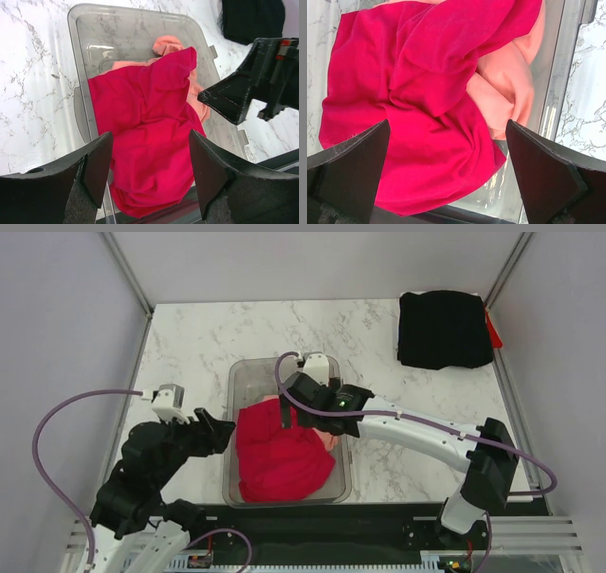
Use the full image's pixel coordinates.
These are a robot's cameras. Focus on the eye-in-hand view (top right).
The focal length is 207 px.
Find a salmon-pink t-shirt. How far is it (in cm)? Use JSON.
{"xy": [509, 86], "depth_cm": 23.2}
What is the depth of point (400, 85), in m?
0.255
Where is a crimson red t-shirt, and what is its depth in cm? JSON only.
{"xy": [413, 107], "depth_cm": 25.4}
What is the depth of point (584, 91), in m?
0.281
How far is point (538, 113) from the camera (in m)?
0.293
